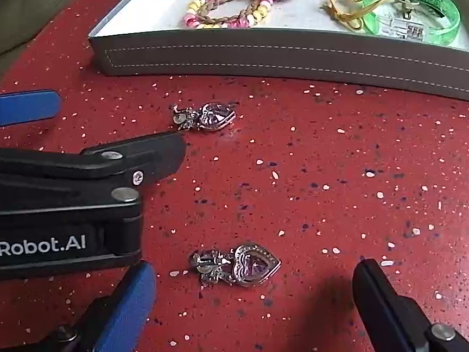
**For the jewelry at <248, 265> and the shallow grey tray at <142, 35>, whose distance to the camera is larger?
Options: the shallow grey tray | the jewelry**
the shallow grey tray

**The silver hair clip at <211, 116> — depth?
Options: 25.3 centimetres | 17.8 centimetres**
17.8 centimetres

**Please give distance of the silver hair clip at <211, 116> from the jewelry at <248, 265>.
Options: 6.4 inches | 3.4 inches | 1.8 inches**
3.4 inches

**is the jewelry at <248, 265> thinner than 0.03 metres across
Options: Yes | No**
Yes

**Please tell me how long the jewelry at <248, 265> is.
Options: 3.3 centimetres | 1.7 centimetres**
3.3 centimetres

